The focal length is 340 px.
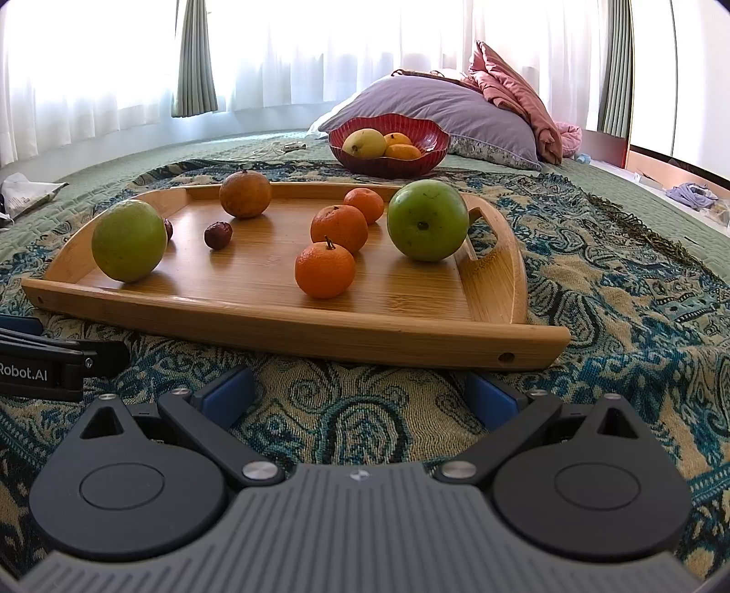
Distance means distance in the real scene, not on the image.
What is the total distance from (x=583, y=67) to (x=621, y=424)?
6.292 feet

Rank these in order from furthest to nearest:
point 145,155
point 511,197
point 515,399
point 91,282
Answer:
point 145,155 > point 511,197 > point 91,282 > point 515,399

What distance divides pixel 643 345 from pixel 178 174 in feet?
2.420

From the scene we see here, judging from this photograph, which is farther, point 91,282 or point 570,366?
point 91,282

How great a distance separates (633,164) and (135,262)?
186.1 cm

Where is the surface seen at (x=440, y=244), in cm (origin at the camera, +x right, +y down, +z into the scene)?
(5.1, -2.9, 21.4)

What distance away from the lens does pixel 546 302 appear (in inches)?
7.75

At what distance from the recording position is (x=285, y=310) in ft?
0.483

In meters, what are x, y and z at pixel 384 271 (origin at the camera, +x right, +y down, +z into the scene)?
(0.016, -0.012, 0.225)

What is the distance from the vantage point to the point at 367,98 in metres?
0.962

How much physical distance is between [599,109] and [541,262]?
171.1 centimetres

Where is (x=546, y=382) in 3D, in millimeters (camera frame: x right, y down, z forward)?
(84, 42, 135)

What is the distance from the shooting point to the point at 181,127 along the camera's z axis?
1.549 meters

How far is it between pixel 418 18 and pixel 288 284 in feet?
5.450

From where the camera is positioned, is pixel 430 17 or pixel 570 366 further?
pixel 430 17

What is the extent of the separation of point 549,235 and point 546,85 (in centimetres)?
154.0

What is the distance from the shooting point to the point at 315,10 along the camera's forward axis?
4.103 feet

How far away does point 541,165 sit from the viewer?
0.778 metres

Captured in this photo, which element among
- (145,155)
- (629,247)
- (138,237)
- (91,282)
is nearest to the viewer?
(138,237)

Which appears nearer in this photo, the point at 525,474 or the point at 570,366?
the point at 525,474

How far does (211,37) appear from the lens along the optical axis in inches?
51.82

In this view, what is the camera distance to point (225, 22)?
1285mm

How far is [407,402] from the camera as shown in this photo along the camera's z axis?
13.7cm
